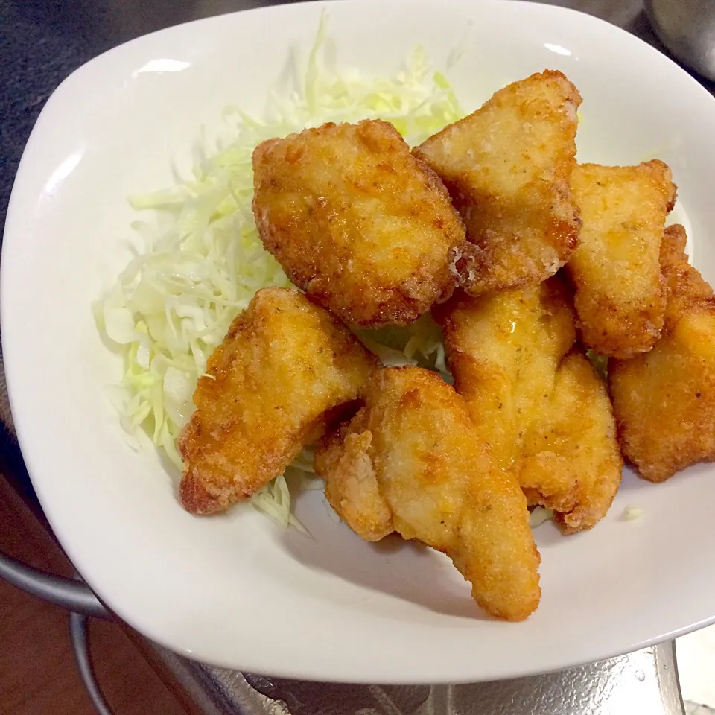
distance from camera to the fried chicken piece at (535,397) ... 30.3 centimeters
